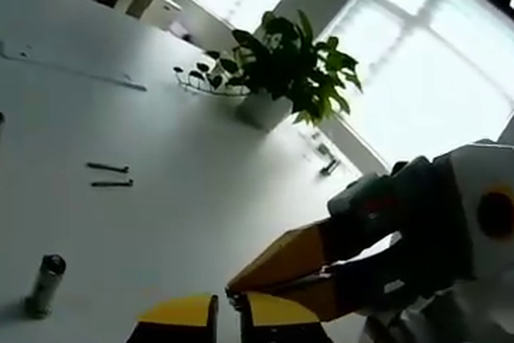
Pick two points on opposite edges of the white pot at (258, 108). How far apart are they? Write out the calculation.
Actual size ≈ 12.0 cm
Edge pixels: (245, 100), (281, 118)
Apparent size = √((281 − 245)² + (118 − 100)²) = 40 px
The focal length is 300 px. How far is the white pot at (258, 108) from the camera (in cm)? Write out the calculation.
Depth = focal length × actual size / apparent size = 300 × 12.0 / 40 = 90.0 cm
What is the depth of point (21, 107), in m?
0.29
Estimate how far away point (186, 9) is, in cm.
357.5
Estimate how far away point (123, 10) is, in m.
3.02
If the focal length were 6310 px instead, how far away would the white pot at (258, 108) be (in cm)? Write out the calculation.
Depth = focal length × actual size / apparent size = 6310 × 12.0 / 40 = 1893.0 cm
